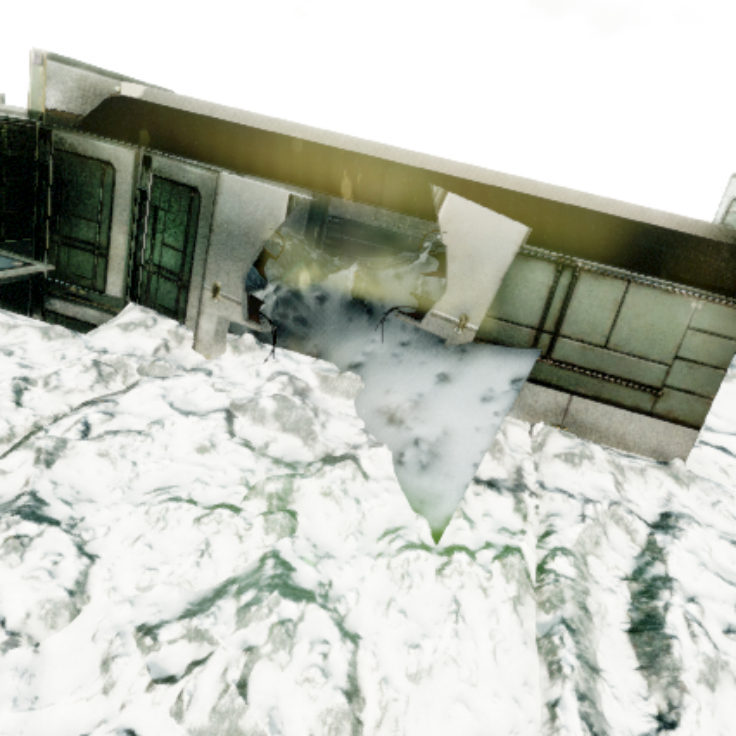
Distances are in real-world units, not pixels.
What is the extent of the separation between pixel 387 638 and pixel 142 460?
3086mm

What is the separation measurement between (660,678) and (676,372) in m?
4.11

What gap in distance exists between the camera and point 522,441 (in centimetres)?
770

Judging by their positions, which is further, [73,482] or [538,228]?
[538,228]

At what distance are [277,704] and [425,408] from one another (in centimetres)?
392

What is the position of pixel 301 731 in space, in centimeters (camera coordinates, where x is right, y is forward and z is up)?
(-45, 398, -250)

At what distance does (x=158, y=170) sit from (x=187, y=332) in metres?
2.48

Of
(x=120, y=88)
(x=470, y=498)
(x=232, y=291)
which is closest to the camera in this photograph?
(x=470, y=498)

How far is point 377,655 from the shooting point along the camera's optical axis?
4588 millimetres

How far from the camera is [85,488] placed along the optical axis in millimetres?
5534

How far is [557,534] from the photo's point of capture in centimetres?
613

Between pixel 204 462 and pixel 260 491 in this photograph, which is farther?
pixel 204 462

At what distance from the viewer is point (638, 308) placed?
24.3ft

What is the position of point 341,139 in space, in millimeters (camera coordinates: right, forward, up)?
(-426, 8819, 3746)

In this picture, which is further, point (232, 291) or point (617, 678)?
point (232, 291)

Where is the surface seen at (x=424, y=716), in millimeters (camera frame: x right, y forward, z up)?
(431, 4314, -2612)

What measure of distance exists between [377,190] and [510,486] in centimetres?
459

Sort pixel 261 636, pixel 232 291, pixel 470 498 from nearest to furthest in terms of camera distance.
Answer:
pixel 261 636 < pixel 470 498 < pixel 232 291

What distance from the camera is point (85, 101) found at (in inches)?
370

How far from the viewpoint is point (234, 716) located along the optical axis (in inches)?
156

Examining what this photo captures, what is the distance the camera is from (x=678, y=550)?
6201 millimetres

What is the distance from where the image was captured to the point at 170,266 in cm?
854

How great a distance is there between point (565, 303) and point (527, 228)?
1164 mm
